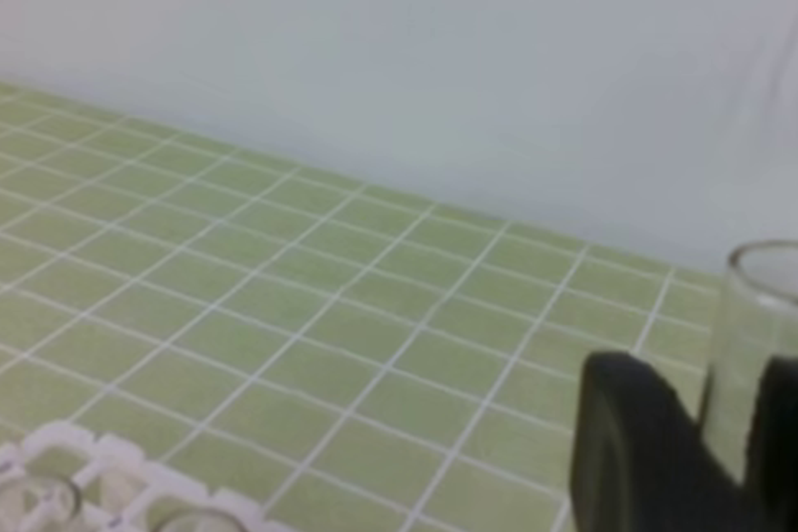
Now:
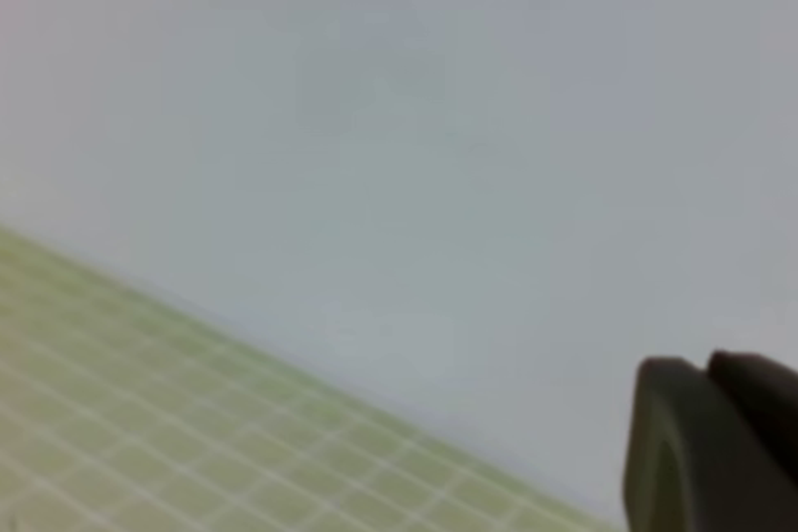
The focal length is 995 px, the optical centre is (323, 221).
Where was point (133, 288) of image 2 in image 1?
[52, 93]
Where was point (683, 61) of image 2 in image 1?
out of view
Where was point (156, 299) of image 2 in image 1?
[82, 102]
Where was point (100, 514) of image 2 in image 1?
[31, 346]
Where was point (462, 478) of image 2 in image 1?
[498, 242]
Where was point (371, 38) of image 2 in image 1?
out of view
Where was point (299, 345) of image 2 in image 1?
[268, 124]
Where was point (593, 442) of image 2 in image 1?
[661, 170]
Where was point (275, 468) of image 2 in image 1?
[259, 263]
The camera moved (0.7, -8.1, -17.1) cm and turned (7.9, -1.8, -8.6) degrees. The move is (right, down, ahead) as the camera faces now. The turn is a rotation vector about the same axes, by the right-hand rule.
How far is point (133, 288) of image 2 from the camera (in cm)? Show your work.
In image 1: (52, 93)
Lens distortion: small
With the camera's turn undone = (52, 93) rotated by (-7.9, 1.8, 8.6) degrees = (99, 195)
Disparity in y = 195 − 288 = -93 px
Pixels from centre = 195 − 221 = -26 px
Depth = (focal length × move down − pixels from centre × move ahead) ÷ disparity = (995 × (-8.1) − (-26) × (-17.1)) ÷ (-93) = (-8059.5 − 444.6) ÷ (-93) = -8504.1 ÷ (-93) = 91.4 cm
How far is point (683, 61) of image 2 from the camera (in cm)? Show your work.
In image 1: out of view, so can't triangulate
Estimated depth ≈ 62.4 cm
